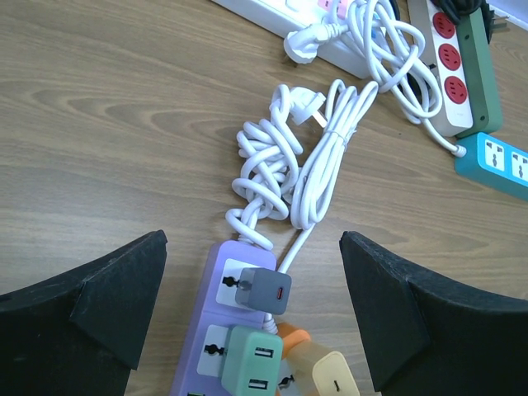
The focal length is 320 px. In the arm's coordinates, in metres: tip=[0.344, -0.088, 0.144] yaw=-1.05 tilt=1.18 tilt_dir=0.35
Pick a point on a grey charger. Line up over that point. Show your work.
Grey charger: pixel (264, 289)
Going straight down, the gripper lands at: (199, 260)
Offset right in the picture ≈ 0.034 m
Offset up in the picture ≈ -0.023 m
Picture right, in the arm's axes = (cos(yaw), sin(yaw)) = (cos(-1.05), sin(-1.05)) = (0.498, -0.867)
Picture up, in the arm's axes = (-sin(yaw), cos(yaw)) = (0.867, 0.498)
Move = offset right × picture right + offset up × picture up = 0.034 × (0.498, -0.867) + (-0.023) × (0.867, 0.498) = (-0.003, -0.041) m
New position = tip + move = (0.344, -0.088) + (-0.003, -0.041) = (0.341, -0.129) m
Distance to move = √((-0.003)² + (-0.041)²) = 0.041 m
Lined up before the move (within 0.02 m)? 0.041 ≥ 0.02, so no
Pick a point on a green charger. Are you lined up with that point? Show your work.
Green charger: pixel (253, 360)
Going straight down, the gripper lands at: (199, 260)
Offset right in the picture ≈ 0.022 m
Offset up in the picture ≈ -0.066 m
Picture right, in the arm's axes = (cos(yaw), sin(yaw)) = (cos(-1.05), sin(-1.05)) = (0.498, -0.867)
Picture up, in the arm's axes = (-sin(yaw), cos(yaw)) = (0.867, 0.498)
Move = offset right × picture right + offset up × picture up = 0.022 × (0.498, -0.867) + (-0.066) × (0.867, 0.498) = (-0.046, -0.052) m
New position = tip + move = (0.344, -0.088) + (-0.046, -0.052) = (0.298, -0.140) m
Distance to move = √((-0.046)² + (-0.052)²) = 0.069 m
Lined up (within 0.02 m)? 0.069 ≥ 0.02, so no
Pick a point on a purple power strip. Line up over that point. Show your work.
Purple power strip: pixel (216, 331)
Going straight down, the gripper lands at: (199, 260)
Offset right in the picture ≈ 0.009 m
Offset up in the picture ≈ -0.052 m
Picture right, in the arm's axes = (cos(yaw), sin(yaw)) = (cos(-1.05), sin(-1.05)) = (0.498, -0.867)
Picture up, in the arm's axes = (-sin(yaw), cos(yaw)) = (0.867, 0.498)
Move = offset right × picture right + offset up × picture up = 0.009 × (0.498, -0.867) + (-0.052) × (0.867, 0.498) = (-0.041, -0.034) m
New position = tip + move = (0.344, -0.088) + (-0.041, -0.034) = (0.303, -0.122) m
Distance to move = √((-0.041)² + (-0.034)²) = 0.053 m
Lined up before the move (within 0.02 m)? 0.053 ≥ 0.02, so no
